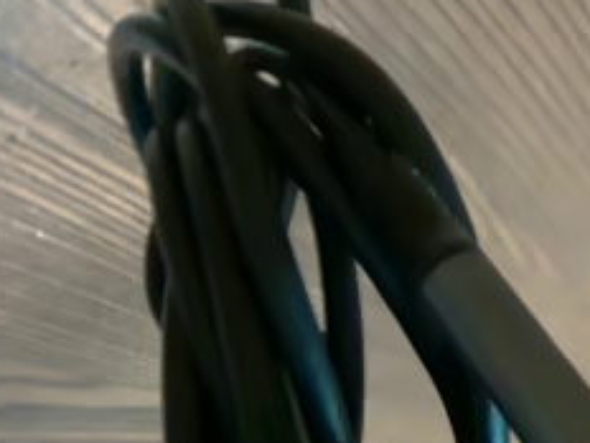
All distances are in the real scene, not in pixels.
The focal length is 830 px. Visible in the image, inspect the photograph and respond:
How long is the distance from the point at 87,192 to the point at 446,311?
21.8 cm

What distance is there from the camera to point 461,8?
0.339m

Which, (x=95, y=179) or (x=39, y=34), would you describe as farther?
(x=95, y=179)

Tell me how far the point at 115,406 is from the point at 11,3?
178 millimetres

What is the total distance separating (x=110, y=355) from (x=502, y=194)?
219 mm

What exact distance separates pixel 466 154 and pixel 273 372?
32.2 centimetres

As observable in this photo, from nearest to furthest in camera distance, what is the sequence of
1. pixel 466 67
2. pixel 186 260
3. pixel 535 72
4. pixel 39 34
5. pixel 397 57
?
pixel 186 260, pixel 39 34, pixel 397 57, pixel 466 67, pixel 535 72

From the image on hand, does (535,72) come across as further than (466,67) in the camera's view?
Yes

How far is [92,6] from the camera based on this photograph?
253 millimetres

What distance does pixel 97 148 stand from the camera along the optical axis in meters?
0.282

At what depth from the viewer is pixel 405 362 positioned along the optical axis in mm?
490

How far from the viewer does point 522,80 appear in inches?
15.51

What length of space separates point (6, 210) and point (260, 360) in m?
0.198

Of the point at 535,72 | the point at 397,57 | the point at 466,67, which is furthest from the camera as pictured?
the point at 535,72

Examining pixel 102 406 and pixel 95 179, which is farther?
pixel 102 406

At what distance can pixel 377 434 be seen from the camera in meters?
0.521

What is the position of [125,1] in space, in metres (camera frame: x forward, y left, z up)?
(0.257, 0.046, 0.063)

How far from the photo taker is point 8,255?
0.942 feet

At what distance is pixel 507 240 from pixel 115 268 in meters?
0.248

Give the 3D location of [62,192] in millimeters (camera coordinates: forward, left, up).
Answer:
(283, 70, 9)

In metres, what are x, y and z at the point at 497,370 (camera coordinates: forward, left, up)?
(0.083, -0.021, -0.015)

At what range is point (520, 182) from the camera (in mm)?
448

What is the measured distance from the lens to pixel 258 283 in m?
0.095
